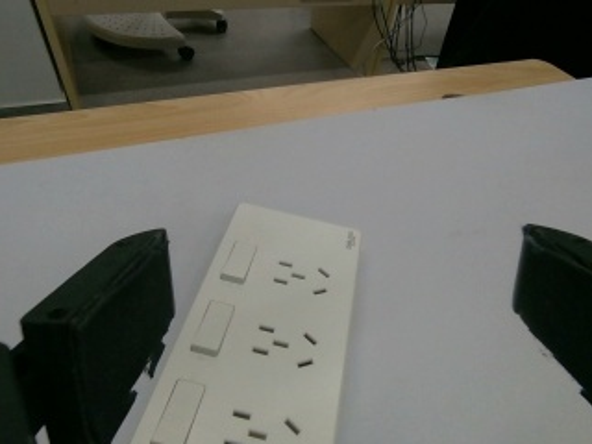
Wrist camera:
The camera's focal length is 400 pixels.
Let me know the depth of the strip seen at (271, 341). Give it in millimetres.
Roughly 206 mm.

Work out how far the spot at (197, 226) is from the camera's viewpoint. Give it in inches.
It's about 11.2 in away.

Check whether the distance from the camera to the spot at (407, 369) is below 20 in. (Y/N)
Y

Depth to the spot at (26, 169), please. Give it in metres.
It's roughly 0.303 m from the lens.

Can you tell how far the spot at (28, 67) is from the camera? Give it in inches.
48.1 in, roughly.

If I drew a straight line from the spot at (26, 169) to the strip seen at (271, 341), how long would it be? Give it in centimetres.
Just about 23.5 cm.

